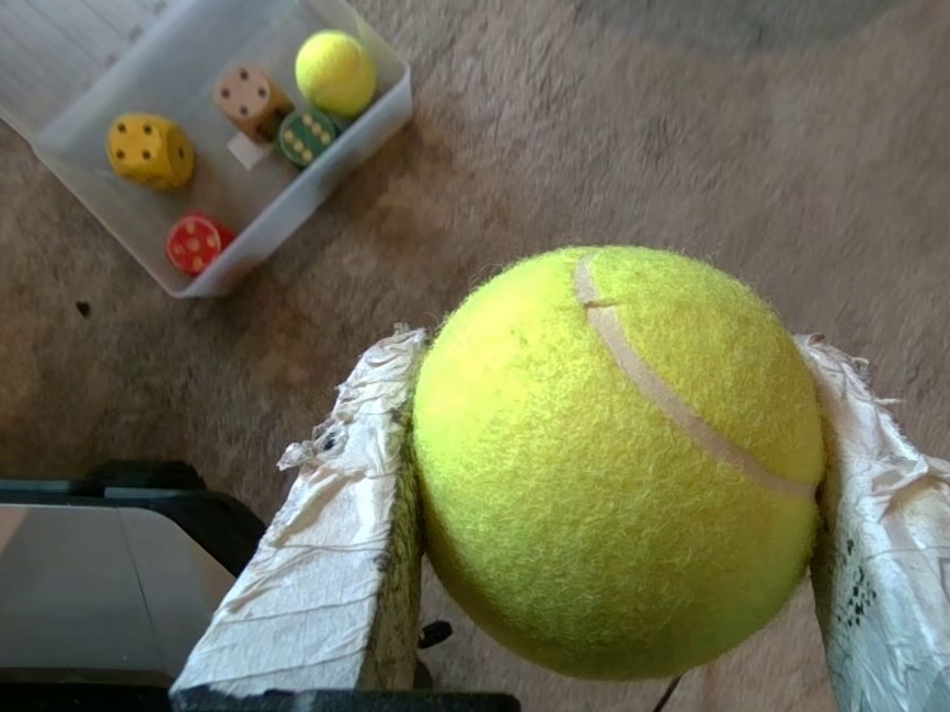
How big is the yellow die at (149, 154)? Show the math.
Actual span: about 5.9 cm
Endpoints: (140, 183), (162, 117)
Span in the image = sqrt((162 - 140)^2 + (183 - 117)^2) = 70 px
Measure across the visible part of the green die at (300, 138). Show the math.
Actual span: about 4.7 cm
Endpoints: (284, 155), (324, 115)
Span in the image = sqrt((324 - 284)^2 + (155 - 115)^2) = 57 px
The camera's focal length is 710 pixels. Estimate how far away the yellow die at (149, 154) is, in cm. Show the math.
Distance = focal length * actual span / span in the image = 710 * 5.9 / 70 = 59.8 cm
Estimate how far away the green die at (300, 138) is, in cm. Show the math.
Distance = focal length * actual span / span in the image = 710 * 4.7 / 57 = 58.5 cm
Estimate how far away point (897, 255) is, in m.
0.658
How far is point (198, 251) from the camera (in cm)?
58.9
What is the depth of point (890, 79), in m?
0.660
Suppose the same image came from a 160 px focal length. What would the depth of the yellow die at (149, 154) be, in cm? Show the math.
Distance = focal length * actual span / span in the image = 160 * 5.9 / 70 = 13.5 cm
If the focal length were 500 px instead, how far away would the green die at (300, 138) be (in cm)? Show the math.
Distance = focal length * actual span / span in the image = 500 * 4.7 / 57 = 41.2 cm
